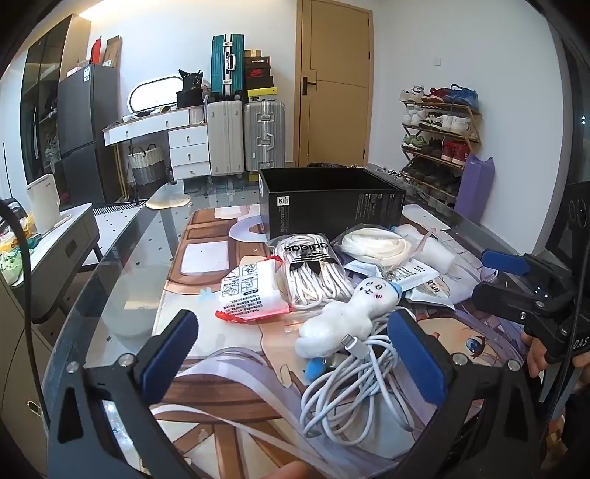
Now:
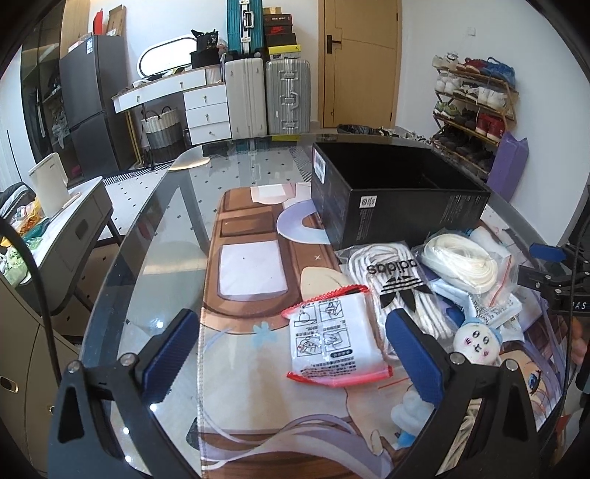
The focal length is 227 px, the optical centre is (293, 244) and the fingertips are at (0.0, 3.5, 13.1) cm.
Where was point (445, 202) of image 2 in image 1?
[356, 199]
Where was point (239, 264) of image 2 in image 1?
[197, 255]
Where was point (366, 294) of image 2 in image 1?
[278, 261]
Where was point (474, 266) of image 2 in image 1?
[383, 245]
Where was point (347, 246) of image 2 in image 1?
[274, 237]
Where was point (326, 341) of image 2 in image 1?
[242, 286]
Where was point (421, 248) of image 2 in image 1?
[340, 239]
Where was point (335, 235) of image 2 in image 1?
[267, 232]
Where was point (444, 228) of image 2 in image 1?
[361, 223]
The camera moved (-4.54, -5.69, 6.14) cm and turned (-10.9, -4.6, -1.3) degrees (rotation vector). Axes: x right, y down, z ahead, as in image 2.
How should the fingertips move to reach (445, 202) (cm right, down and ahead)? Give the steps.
Match in image 1: (356, 199)
Lens distortion: too large to triangulate
Depth ≈ 16.9 cm
Right of the camera ≈ 13.7 cm
Down from the camera ≈ -3.9 cm
From the fingertips = (right, down, depth) - fingertips = (13.7, -3.9, 16.9) - (0.0, 3.5, 13.1) = (13.7, -7.4, 3.8) cm
Between the fingers? no
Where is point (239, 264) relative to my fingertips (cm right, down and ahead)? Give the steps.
Match in image 1: (197, 255)
Lens distortion: small
Corrected for the turn = (197, 255) rotated by (10.9, 4.6, 1.3) degrees = (217, 210)
Parallax in y = 210 - 264 = -54 px
Pixels from centre = 210 - 244 = -34 px
Depth = (focal length × move down - pixels from centre × move ahead) / parallax = (227 × (-5.69) - (-34) × 6.14) / (-54) = (-1291.63 - (-208.76)) / (-54) = -1082.87 / (-54) = 20.1 cm
Right of the camera = (x - centre x) × depth / focal length = (239 - 293) × 20.1 / 227 = -4.8 cm
Down from the camera = (y - centre y) × depth / focal length = (264 - 244) × 20.1 / 227 = 1.8 cm
From the fingertips = (right, down, depth) - fingertips = (-4.8, 1.8, 20.1) - (0.0, 3.5, 13.1) = (-4.8, -1.7, 7.0) cm
Between the fingers? no
